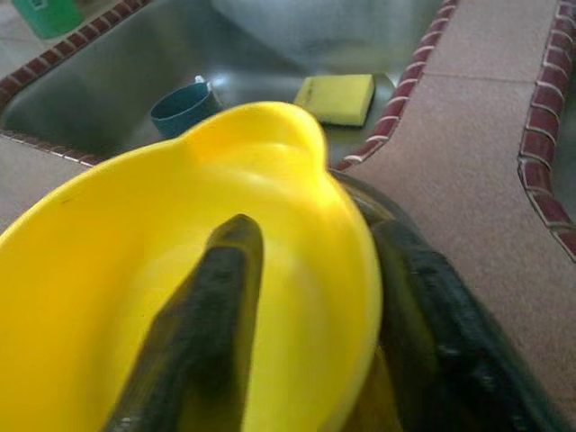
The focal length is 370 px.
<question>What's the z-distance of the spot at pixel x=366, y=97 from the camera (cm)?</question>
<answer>About 45.2 cm.</answer>
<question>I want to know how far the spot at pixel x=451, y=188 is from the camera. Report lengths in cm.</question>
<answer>16.4 cm or so.</answer>
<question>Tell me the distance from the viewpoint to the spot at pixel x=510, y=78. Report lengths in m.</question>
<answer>Maybe 0.206 m.</answer>
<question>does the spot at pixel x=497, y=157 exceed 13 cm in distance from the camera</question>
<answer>Yes.</answer>
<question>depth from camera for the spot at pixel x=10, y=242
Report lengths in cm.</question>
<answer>Close to 11.8 cm.</answer>
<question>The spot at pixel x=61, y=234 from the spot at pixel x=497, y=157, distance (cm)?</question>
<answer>Roughly 18.8 cm in a straight line.</answer>
